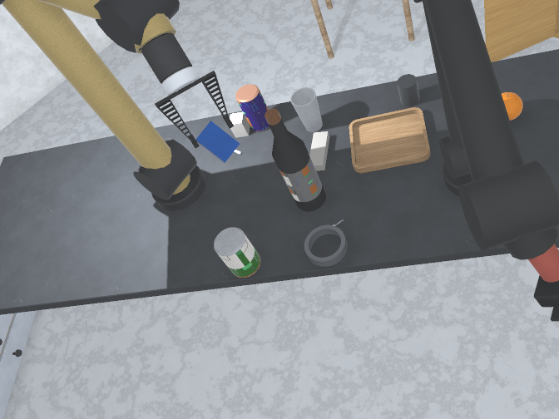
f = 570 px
In this picture, how far from the camera is the cylinder seen at (408, 90) in meters? A rough figure will do. Return JSON.
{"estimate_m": 1.4}
How far is the block seen at (217, 141) from me, looking through this camera in meters? A rough figure will do. Return JSON.
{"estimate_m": 1.1}
Does the camera see the cup seen at (307, 110) at a greater distance than the can seen at (237, 252)? Return JSON.
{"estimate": true}
Would pixel (196, 187) be more than 2.1 m from the camera in this shot? Return JSON.
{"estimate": false}
How far is pixel (124, 411) from where the picture was taken in meters? A rough figure will do. Return JSON.
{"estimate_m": 2.0}
Between pixel (373, 81) and pixel (128, 195), what's closest to the camera? Return JSON.
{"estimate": "pixel (128, 195)"}
Is it the case that pixel (146, 34) lies farther from the camera than pixel (473, 25)? Return JSON.
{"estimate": true}
